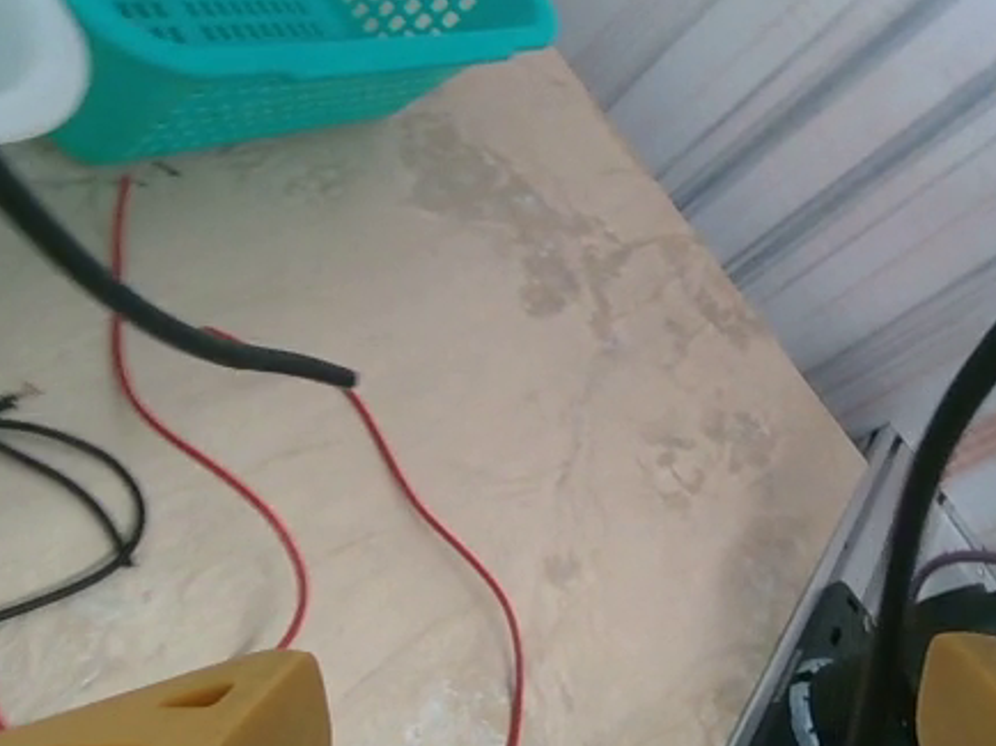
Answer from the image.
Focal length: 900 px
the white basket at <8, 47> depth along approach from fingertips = 201 millimetres
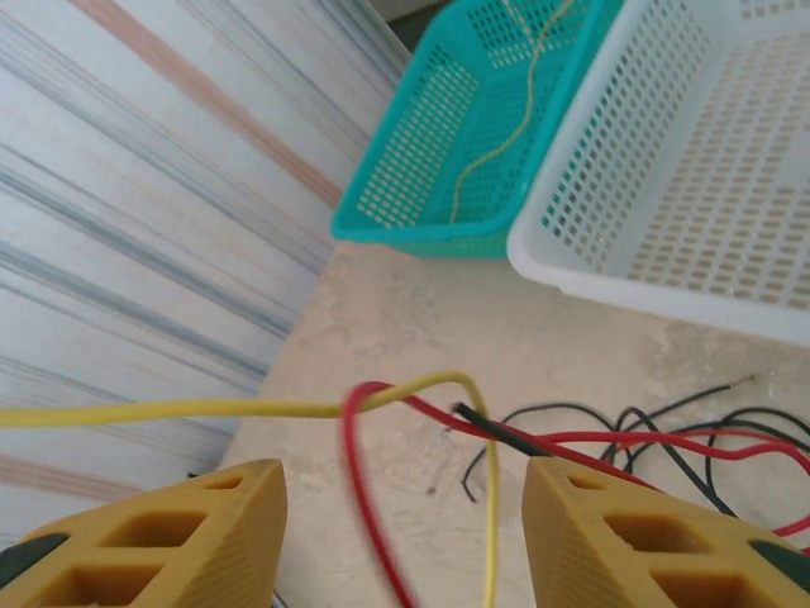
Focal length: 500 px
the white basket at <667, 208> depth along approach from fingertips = 339 millimetres
